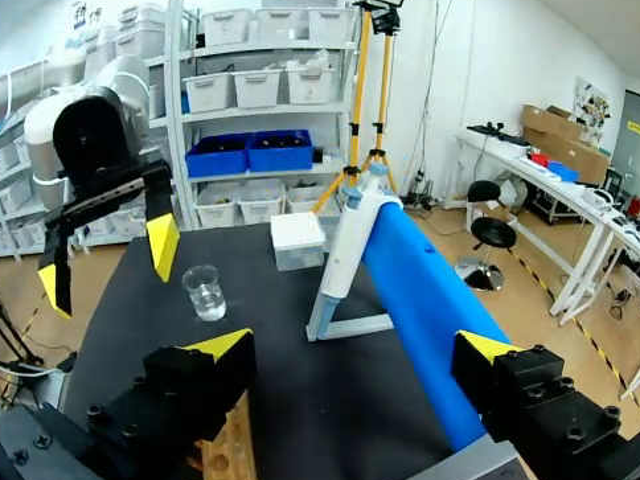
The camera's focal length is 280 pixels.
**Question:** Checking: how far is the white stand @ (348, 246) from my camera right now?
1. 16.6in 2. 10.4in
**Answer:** 2

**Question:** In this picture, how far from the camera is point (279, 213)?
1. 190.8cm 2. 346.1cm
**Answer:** 1

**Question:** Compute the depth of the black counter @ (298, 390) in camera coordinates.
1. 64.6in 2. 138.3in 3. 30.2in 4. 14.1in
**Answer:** 4

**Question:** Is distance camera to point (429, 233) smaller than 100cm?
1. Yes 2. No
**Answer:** 2

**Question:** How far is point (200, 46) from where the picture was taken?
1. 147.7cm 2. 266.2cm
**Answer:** 1

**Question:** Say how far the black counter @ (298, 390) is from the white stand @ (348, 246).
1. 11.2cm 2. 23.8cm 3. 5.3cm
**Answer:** 2

